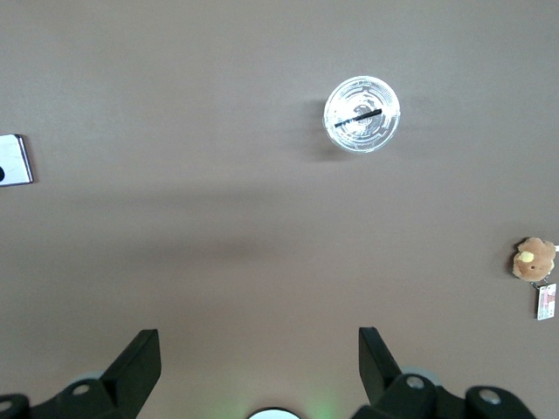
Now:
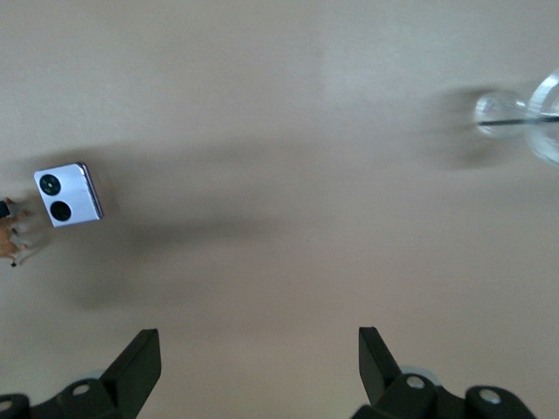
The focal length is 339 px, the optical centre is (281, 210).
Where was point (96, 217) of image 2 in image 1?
[28, 181]
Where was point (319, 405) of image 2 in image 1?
[210, 360]
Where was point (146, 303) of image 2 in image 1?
[65, 260]
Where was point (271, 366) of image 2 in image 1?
[169, 322]
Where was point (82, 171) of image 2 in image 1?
[17, 141]
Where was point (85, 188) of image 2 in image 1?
[18, 156]
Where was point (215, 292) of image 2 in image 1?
[124, 253]
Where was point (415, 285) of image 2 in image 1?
[287, 253]
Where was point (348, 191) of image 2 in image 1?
[233, 172]
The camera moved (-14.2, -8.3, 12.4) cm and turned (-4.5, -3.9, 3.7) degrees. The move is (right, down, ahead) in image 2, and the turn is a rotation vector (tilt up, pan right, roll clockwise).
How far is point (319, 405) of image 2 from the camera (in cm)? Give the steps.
In image 1: (210, 360)
Lens distortion: small
Without the rotation = (210, 360) rotated by (4.5, 3.9, -3.7) degrees = (244, 331)
Disparity in x = 244 - 319 = -75 px
Pixels from centre = 244 - 281 = -37 px
Depth = (focal length · move right - pixels from centre · move ahead) / disparity = (339 · (-14.2) - (-37) · 12.4) / (-75) = (-4813.8 - (-458.8)) / (-75) = -4355 / (-75) = 58.1 cm
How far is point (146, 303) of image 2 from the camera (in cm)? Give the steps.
In image 1: (65, 260)
Lens distortion: small
Without the rotation = (65, 260) rotated by (4.5, 3.9, -3.7) degrees = (101, 244)
Disparity in y = 244 - 303 = -59 px
Pixels from centre = 244 - 210 = 34 px
Depth = (focal length · move down - pixels from centre · move ahead) / disparity = (339 · (-8.3) - 34 · 12.4) / (-59) = (-2813.7 - 421.6) / (-59) = -3235.3 / (-59) = 54.8 cm
